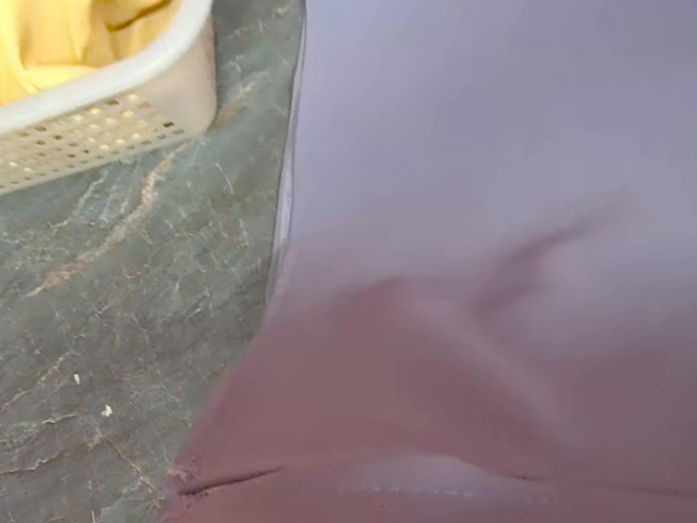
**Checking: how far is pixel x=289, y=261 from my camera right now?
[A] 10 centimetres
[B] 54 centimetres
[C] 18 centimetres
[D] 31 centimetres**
D

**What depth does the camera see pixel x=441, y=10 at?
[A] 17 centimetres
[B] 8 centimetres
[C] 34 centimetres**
C

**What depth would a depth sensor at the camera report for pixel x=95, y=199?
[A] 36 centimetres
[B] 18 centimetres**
A

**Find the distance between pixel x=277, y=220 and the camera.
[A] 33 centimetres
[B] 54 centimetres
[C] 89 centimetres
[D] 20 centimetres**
A

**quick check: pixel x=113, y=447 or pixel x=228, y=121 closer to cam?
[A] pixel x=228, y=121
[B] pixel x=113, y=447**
B

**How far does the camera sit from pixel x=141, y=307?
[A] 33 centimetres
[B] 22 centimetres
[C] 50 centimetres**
A

